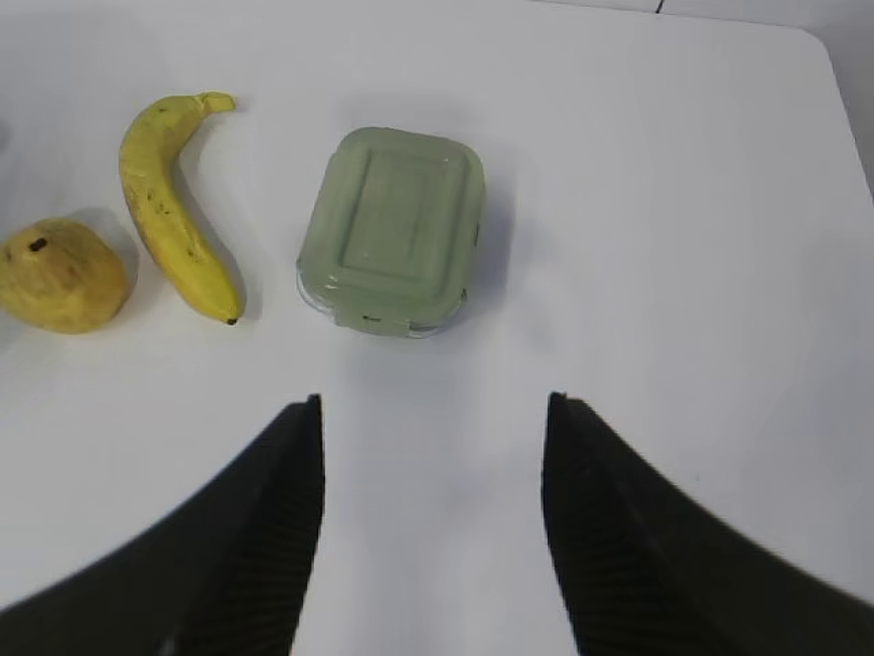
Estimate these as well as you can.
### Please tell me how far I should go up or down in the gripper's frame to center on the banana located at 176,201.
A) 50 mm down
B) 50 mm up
A

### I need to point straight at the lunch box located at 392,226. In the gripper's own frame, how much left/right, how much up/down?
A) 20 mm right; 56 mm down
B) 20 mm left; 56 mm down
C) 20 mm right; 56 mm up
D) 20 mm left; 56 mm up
B

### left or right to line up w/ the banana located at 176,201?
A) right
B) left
B

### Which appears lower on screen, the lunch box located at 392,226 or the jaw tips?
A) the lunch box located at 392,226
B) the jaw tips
B

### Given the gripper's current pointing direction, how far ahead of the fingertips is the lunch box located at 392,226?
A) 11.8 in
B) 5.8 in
A

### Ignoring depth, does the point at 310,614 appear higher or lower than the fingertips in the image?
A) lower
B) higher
A

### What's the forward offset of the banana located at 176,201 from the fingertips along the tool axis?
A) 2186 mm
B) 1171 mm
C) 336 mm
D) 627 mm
C

